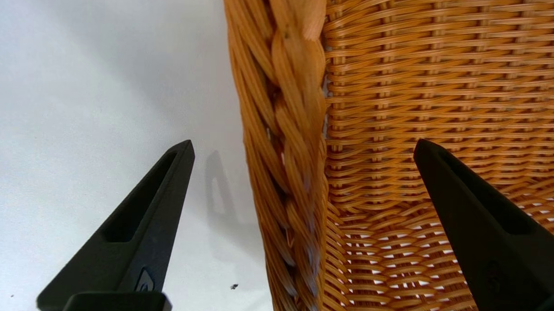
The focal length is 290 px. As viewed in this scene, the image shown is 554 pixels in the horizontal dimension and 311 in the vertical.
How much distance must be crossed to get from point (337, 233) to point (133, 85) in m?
0.13

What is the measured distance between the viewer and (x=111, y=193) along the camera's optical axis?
6.27 inches

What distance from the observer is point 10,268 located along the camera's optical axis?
169 mm

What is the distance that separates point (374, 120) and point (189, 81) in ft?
0.31

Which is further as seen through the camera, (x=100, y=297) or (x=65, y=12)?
(x=65, y=12)

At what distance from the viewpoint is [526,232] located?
7.3cm

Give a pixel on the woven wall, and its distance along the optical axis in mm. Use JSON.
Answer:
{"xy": [447, 85], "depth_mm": 144}

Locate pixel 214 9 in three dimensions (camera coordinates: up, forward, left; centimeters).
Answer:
(6.4, 13.1, 2.7)

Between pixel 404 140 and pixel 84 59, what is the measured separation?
158mm

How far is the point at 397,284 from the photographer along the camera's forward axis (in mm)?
144

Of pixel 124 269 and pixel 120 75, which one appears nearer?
pixel 124 269

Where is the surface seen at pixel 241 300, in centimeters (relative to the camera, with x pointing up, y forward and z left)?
(-10.3, 20.5, 2.5)

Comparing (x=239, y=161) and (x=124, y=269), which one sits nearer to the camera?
(x=124, y=269)

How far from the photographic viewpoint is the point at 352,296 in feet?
0.46

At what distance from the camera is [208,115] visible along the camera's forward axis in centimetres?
14.9

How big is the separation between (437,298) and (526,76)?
12.3 cm

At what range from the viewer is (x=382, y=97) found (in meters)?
0.14

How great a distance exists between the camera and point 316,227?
0.08 metres
